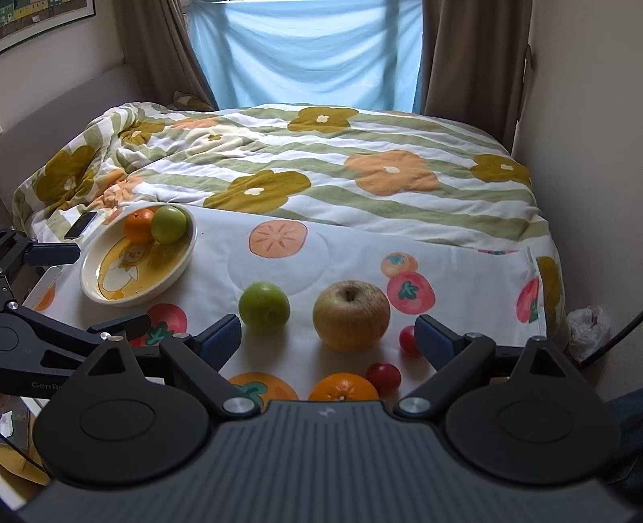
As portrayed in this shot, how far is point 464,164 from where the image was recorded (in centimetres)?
90.1

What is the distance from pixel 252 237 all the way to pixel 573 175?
38.67 inches

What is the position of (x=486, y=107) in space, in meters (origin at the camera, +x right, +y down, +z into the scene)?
(0.774, -0.687, 1.167)

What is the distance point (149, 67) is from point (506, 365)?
2.033 m

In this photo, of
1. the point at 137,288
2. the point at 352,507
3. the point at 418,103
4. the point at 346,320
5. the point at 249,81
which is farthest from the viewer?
the point at 249,81

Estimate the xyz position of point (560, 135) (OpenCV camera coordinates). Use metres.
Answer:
(0.838, -0.411, 0.764)

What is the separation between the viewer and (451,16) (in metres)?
0.904

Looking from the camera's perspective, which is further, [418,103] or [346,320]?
[418,103]

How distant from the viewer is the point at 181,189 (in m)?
0.867

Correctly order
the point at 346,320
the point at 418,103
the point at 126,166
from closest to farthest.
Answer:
the point at 346,320, the point at 126,166, the point at 418,103

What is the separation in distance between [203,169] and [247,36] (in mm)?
955

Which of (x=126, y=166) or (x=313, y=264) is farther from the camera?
(x=126, y=166)

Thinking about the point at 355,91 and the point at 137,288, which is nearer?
the point at 137,288

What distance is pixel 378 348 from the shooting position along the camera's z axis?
290 millimetres

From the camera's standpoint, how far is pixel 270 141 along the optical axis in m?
1.069

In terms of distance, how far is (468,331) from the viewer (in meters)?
0.296

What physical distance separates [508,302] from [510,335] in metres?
0.049

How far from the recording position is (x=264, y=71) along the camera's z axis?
1419mm

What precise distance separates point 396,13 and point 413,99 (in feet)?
1.586

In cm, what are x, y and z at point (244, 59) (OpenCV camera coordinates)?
(-45.4, -106.7, 138.8)

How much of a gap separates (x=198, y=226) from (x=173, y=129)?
3.128 ft

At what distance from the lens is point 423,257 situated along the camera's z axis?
37.7 centimetres

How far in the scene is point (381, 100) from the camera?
4.717ft
